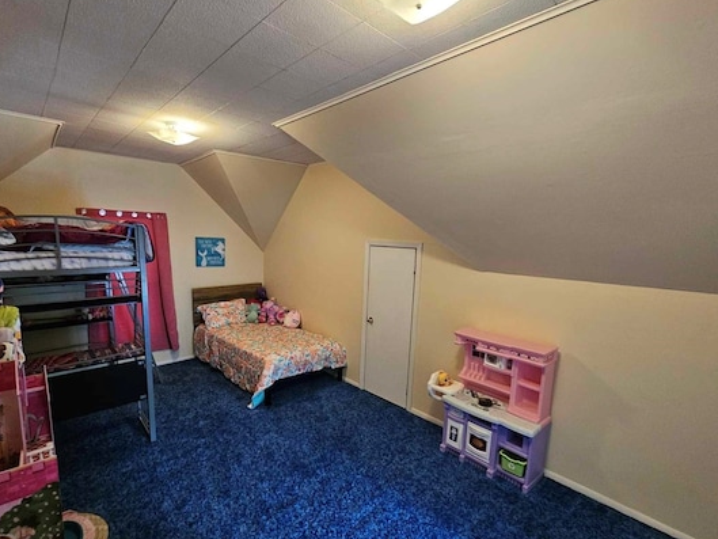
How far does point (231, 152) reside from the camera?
12.4 ft

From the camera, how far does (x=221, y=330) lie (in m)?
4.51

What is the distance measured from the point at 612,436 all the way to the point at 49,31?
3.90 metres

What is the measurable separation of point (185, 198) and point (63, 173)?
124cm

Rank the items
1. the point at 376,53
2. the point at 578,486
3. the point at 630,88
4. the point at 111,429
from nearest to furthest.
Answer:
the point at 630,88 < the point at 376,53 < the point at 578,486 < the point at 111,429

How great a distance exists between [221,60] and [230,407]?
120 inches

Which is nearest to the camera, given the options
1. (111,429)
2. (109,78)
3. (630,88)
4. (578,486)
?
(630,88)

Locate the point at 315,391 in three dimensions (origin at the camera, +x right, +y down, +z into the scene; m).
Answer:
(-0.50, 1.40, 3.96)

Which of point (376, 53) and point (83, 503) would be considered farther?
point (83, 503)

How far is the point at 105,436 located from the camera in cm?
292

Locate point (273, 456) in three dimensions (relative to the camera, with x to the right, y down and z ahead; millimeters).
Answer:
(-695, 1513, 2762)

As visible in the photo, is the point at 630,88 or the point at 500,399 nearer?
the point at 630,88

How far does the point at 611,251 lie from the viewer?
2203 mm

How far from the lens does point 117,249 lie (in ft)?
8.64

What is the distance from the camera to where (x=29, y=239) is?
2.32m

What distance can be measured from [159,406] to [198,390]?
463 millimetres

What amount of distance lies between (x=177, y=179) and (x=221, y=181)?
0.78 m

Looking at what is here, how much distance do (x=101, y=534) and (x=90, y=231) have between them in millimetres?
1929

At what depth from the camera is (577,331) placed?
8.48ft

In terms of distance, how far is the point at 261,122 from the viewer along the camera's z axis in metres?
2.76

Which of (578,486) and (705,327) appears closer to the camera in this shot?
(705,327)

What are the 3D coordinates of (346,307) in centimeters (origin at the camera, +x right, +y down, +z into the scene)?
(-16, 47, 422)

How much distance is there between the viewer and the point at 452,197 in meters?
2.40
